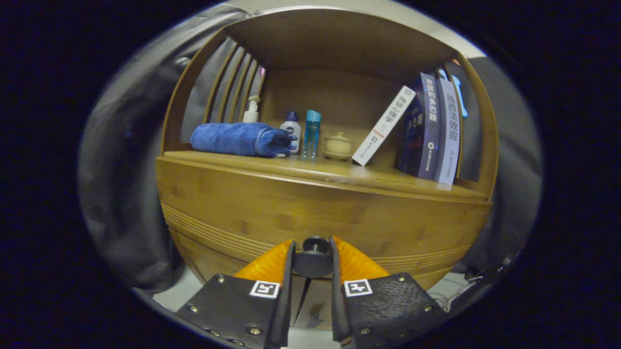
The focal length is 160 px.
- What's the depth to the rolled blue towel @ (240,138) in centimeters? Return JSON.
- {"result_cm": 20.6}
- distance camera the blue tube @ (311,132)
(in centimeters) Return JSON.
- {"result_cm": 39.1}
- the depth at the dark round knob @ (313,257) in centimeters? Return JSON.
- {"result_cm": 11.1}
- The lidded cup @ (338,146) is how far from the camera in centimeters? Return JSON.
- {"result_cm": 37.1}
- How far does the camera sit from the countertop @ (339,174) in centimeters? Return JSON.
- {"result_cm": 15.7}
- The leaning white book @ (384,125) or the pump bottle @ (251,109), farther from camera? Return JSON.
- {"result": "pump bottle"}
